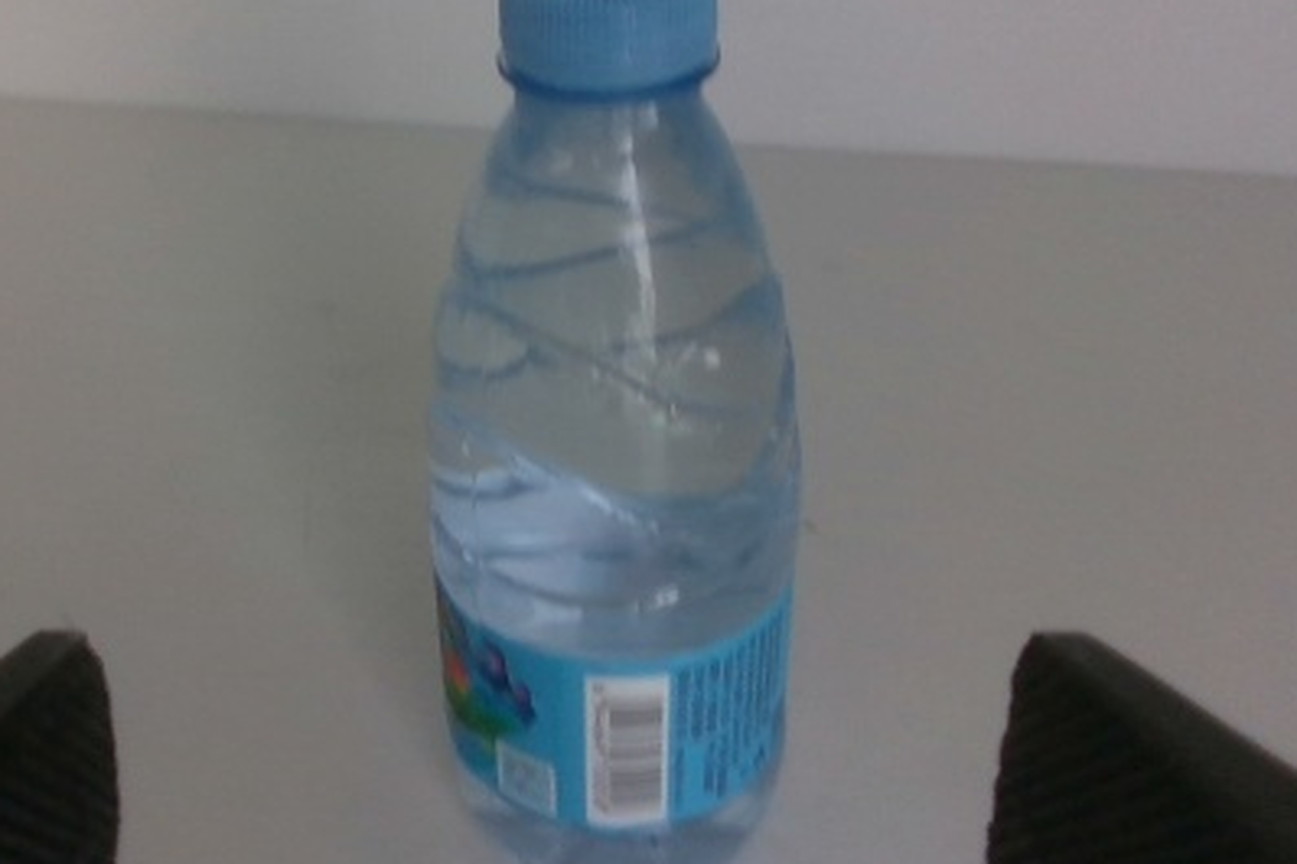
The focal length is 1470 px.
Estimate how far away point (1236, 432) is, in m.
0.396
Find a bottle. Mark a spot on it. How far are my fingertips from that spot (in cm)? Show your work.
Where the fingertips would meet: pixel (552, 744), depth: about 11.9 cm
Bottle: pixel (617, 448), depth: about 23.3 cm
Forward = object depth - fingertip depth = 23.3 - 11.9 = 11.4 cm
Right of the fingertips: about 1.7 cm
Down from the fingertips: about -1.6 cm
Straight-line distance = sqrt(forward^2 + right^2 + down^2) = sqrt(11.4^2 + 1.7^2 + (-1.6)^2) = 11.6 cm
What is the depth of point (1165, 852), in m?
0.092
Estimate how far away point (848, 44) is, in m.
0.520
